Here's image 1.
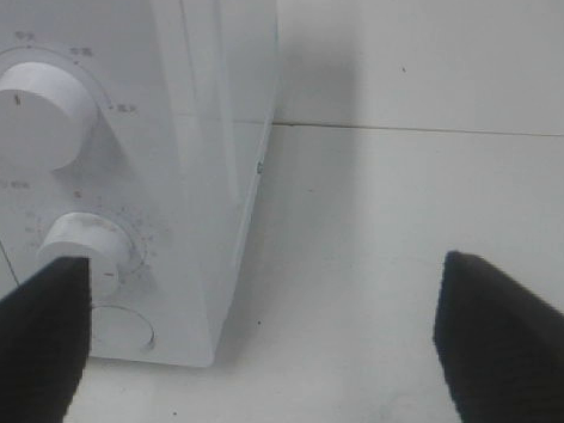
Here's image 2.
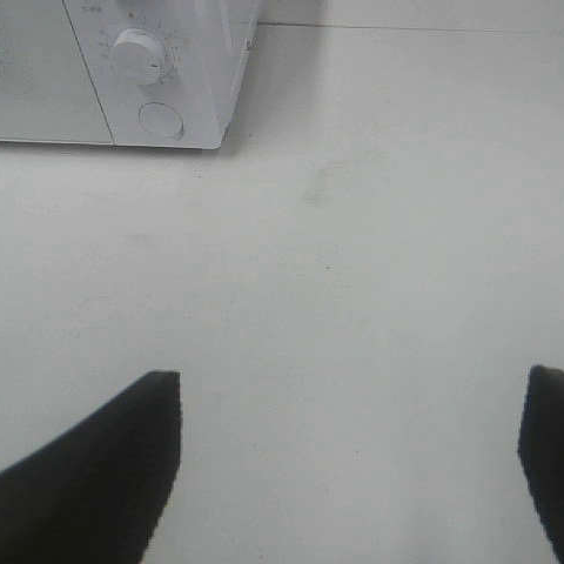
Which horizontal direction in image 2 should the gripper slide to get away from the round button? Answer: Right
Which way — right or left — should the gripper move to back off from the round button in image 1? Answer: Right
